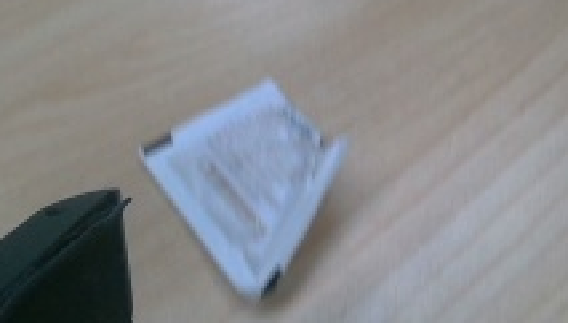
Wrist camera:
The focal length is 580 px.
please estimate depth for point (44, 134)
8 in
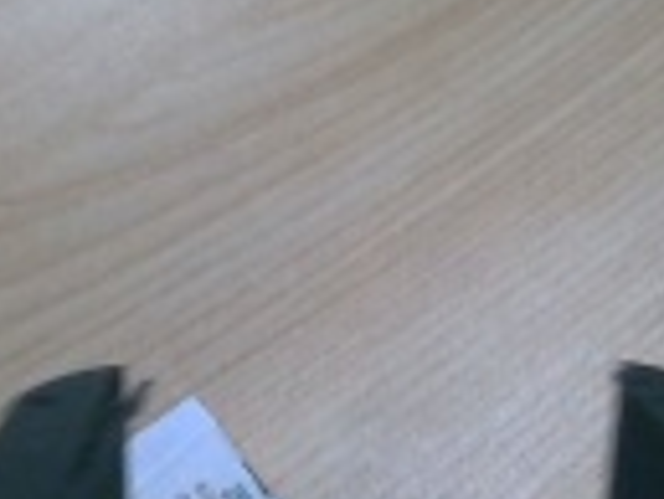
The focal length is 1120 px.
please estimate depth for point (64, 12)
8 in
